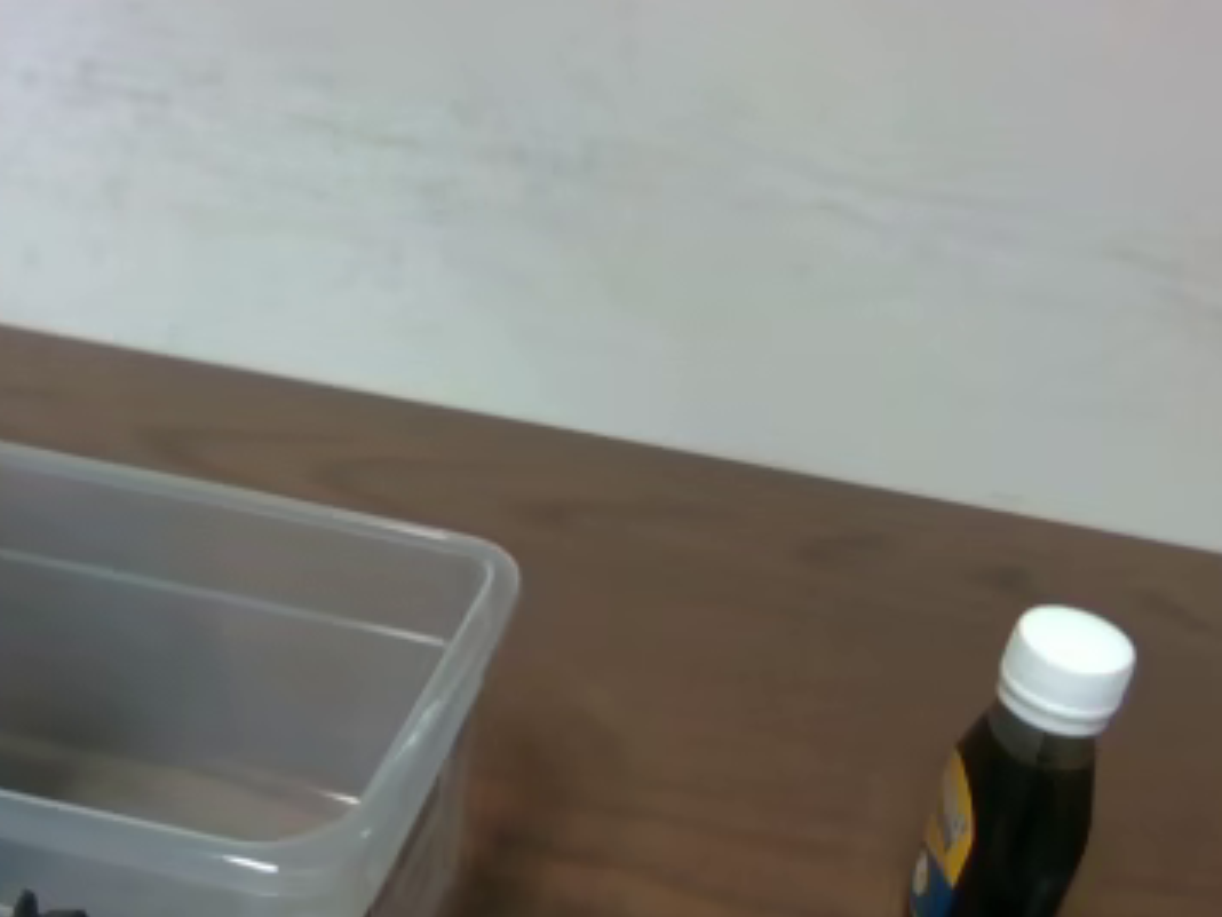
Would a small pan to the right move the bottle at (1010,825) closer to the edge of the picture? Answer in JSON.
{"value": "no"}

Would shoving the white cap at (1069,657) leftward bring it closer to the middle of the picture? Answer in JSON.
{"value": "yes"}

